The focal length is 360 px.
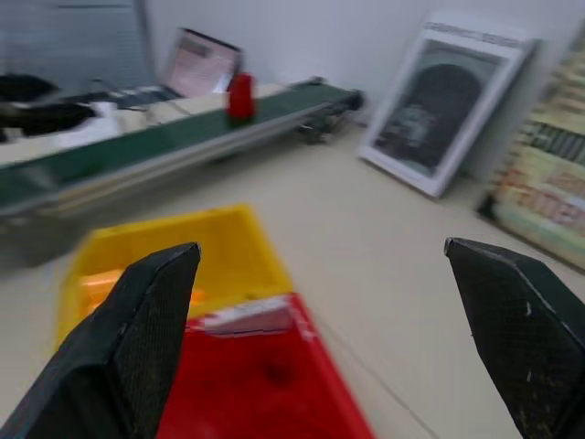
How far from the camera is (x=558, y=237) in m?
0.444

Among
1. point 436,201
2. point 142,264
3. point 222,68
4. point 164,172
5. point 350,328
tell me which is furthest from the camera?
point 222,68

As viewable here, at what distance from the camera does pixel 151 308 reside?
0.069m

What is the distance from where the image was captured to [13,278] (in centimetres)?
35.2

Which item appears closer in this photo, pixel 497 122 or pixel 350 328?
pixel 350 328

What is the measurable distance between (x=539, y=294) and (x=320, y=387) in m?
0.182

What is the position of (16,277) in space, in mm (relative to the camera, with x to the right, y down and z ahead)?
(-271, 59, 354)

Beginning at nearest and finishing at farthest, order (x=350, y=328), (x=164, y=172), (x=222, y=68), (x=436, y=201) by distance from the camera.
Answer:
(x=350, y=328)
(x=164, y=172)
(x=436, y=201)
(x=222, y=68)

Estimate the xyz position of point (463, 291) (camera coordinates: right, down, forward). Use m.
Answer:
(0.046, 0.019, 0.094)

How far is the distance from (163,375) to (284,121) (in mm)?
552

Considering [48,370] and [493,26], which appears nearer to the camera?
[48,370]

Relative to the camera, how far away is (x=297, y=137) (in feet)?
2.263

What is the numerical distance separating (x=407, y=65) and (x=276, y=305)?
50.6cm

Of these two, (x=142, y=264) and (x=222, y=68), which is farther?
(x=222, y=68)

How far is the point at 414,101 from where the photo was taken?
0.573m

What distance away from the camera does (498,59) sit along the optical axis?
499 mm

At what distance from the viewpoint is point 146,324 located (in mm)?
67

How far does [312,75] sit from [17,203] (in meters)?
0.646

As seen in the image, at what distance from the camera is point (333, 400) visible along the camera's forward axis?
20.5 centimetres

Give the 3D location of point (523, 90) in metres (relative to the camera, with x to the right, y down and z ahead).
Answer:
(0.346, -0.190, 0.529)

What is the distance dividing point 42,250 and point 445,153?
525 millimetres

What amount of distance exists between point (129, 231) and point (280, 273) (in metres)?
0.143

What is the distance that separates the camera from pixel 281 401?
0.261 m
